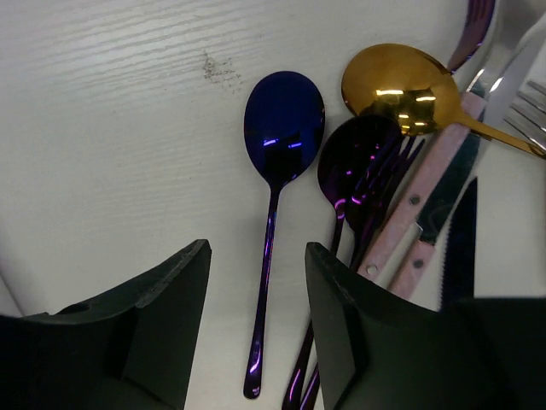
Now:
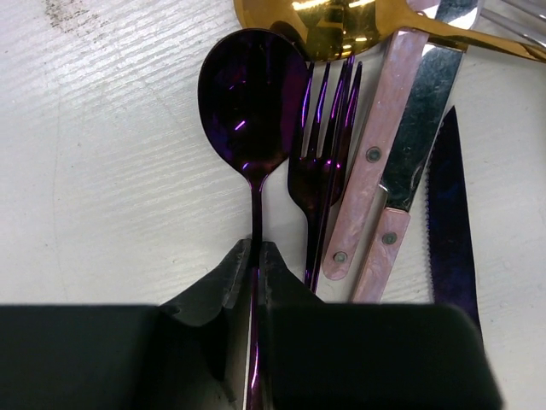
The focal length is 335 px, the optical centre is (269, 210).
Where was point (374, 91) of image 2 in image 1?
[425, 159]
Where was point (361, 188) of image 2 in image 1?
[400, 222]
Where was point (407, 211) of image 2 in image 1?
[433, 245]
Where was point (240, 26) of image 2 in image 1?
[340, 99]
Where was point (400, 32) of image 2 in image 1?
[452, 125]
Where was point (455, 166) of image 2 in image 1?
[471, 218]
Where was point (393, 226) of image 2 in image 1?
[422, 255]
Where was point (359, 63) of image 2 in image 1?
[423, 140]
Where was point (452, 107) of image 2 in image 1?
[475, 177]
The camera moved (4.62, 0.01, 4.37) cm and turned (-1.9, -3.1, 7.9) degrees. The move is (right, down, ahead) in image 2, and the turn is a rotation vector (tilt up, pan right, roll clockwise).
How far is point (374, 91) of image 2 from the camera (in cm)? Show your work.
Same point in image 1: (425, 159)
Lens distortion: small
Corrected for the turn = (425, 159) rotated by (1.9, 3.1, -7.9) degrees = (439, 123)
Shift in x = 439 - 374 = 65 px
Pixels from centre = 439 - 269 = 170 px
Depth = (focal length * move right - pixels from centre * move ahead) / shift = (335 * 4.62 - 170 * 4.37) / 65 = (1547.7 - 742.9) / 65 = 804.8 / 65 = 12.4 cm
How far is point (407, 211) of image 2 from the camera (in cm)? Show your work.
Same point in image 1: (433, 245)
Lens distortion: small
Corrected for the turn = (433, 245) rotated by (1.9, 3.1, -7.9) degrees = (458, 210)
Shift in x = 458 - 407 = 51 px
Pixels from centre = 458 - 269 = 189 px
Depth = (focal length * move right - pixels from centre * move ahead) / shift = (335 * 4.62 - 189 * 4.37) / 51 = (1547.7 - 825.93) / 51 = 721.77 / 51 = 14.2 cm
